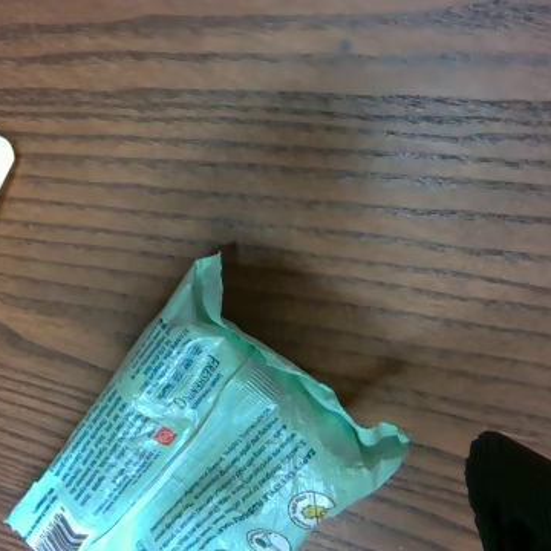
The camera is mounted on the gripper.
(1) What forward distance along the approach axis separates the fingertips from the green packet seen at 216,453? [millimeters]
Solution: 30
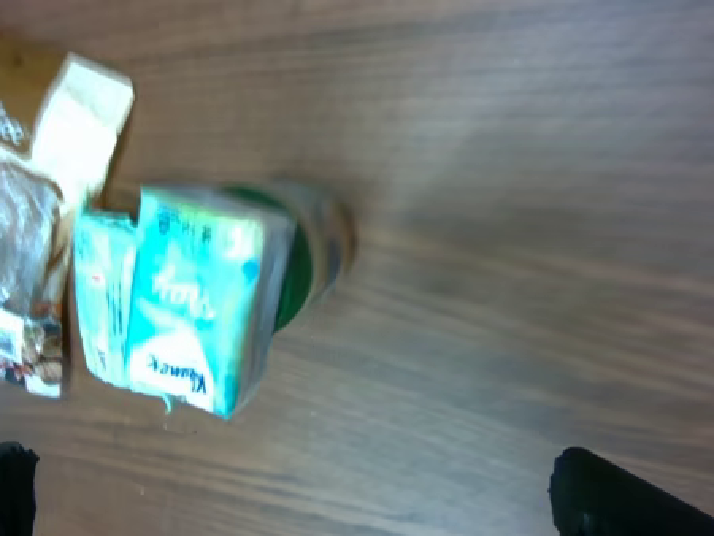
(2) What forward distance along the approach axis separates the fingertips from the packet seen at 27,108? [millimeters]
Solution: 241
